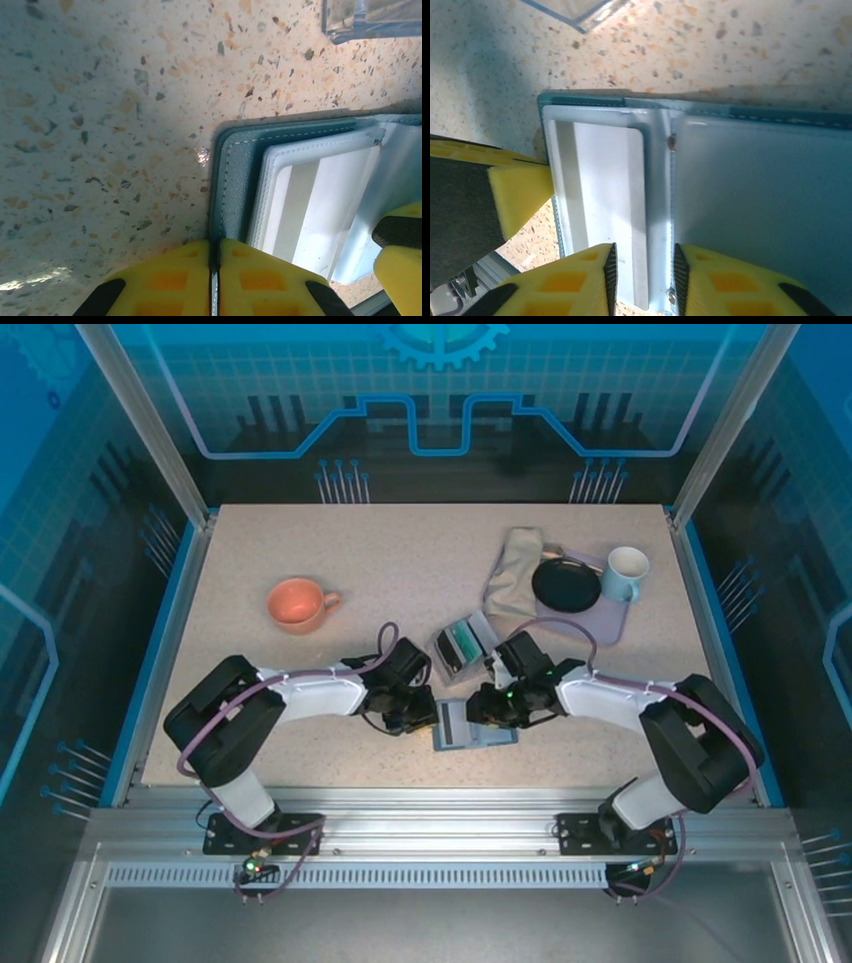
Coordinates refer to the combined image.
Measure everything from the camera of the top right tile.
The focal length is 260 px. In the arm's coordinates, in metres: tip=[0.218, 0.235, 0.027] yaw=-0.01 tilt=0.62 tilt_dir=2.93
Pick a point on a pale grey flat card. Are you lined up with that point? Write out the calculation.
Pale grey flat card: pixel (609, 198)
Going straight down, the gripper lands at: (662, 239)
Offset right in the image ≈ -0.025 m
Offset up in the image ≈ 0.012 m
Image right, in the arm's axes = (cos(yaw), sin(yaw)) = (cos(-0.01), sin(-0.01)) = (1.000, -0.010)
Image up, in the arm's axes = (-sin(yaw), cos(yaw)) = (0.010, 1.000)
Move = offset right × image right + offset up × image up = -0.025 × (1.000, -0.010) + 0.012 × (0.010, 1.000) = (-0.025, 0.012) m
Target = tip + move = (0.218, 0.235) + (-0.025, 0.012) = (0.193, 0.247) m
Distance to move = √((-0.025)² + 0.012²) = 0.028 m
Lined up (within 0.02 m)? 0.028 ≥ 0.02, so no
